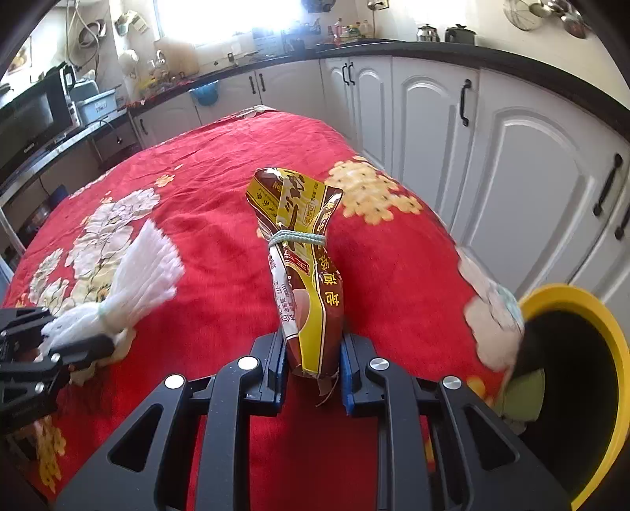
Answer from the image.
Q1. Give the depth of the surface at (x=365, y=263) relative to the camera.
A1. 5.7 inches.

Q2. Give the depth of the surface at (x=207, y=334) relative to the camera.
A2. 5.0 inches.

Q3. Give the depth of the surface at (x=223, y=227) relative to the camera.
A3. 7.5 inches.

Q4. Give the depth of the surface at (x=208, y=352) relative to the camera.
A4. 4.7 inches.

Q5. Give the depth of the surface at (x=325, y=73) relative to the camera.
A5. 46.5 inches.

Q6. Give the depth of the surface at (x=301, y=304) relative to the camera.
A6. 3.7 inches.

